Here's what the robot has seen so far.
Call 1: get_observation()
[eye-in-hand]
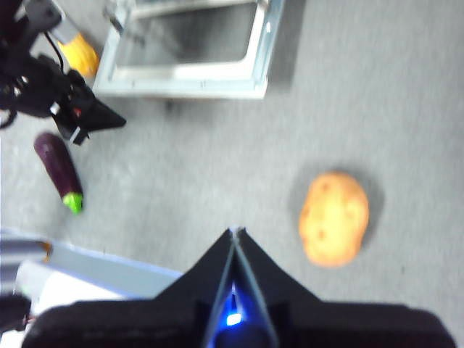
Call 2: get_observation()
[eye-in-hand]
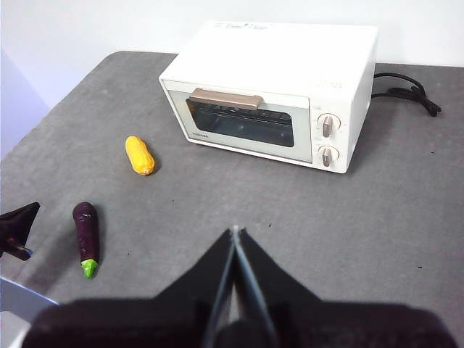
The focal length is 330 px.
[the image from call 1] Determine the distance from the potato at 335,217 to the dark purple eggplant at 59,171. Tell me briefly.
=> 44.8 centimetres or so.
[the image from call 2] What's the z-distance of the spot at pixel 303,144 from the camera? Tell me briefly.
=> Maybe 60.2 centimetres.
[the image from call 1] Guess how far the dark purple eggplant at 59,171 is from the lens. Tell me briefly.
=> Approximately 53.8 centimetres.
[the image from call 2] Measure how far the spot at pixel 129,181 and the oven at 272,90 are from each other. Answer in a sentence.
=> I'd say 40.0 centimetres.
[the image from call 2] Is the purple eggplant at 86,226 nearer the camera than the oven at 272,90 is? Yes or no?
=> No.
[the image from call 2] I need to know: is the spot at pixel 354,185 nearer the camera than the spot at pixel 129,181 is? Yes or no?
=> Yes.
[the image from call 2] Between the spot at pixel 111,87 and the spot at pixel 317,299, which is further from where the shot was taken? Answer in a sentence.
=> The farther one is the spot at pixel 111,87.
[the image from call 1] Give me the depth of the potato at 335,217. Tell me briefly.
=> Maybe 31.3 centimetres.
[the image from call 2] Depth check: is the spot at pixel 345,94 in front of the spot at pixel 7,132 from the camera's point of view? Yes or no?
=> Yes.
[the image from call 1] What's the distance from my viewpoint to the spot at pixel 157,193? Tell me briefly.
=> 48.0 centimetres from the camera.
